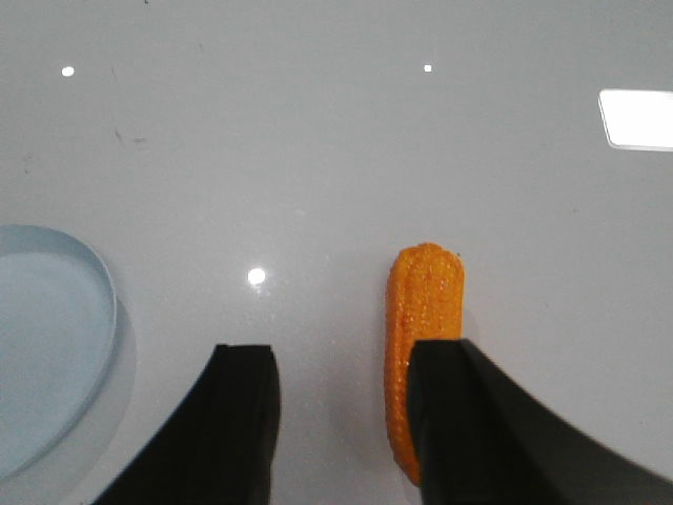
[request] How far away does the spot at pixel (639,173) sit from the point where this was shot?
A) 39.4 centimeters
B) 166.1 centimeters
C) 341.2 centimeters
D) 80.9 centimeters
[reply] A
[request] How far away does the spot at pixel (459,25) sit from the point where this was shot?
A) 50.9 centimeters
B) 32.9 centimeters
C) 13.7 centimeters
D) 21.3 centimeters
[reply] A
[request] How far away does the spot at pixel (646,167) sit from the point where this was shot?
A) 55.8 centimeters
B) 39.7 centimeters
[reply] B
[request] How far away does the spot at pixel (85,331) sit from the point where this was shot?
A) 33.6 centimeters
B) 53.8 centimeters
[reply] A
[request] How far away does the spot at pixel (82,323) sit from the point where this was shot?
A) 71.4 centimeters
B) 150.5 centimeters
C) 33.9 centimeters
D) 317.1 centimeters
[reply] C
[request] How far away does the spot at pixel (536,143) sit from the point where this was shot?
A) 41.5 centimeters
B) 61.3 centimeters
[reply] A
